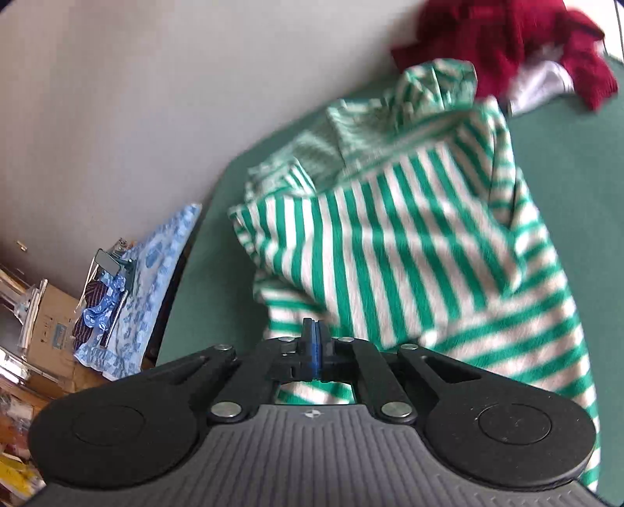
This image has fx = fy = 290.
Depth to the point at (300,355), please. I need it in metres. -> Around 0.093 metres.
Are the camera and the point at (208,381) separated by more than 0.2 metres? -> No.
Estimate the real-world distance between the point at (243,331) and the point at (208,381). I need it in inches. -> Looks like 9.8 inches.
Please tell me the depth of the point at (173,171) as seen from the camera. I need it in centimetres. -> About 60.0 centimetres from the camera.
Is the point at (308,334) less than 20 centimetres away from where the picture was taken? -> Yes.
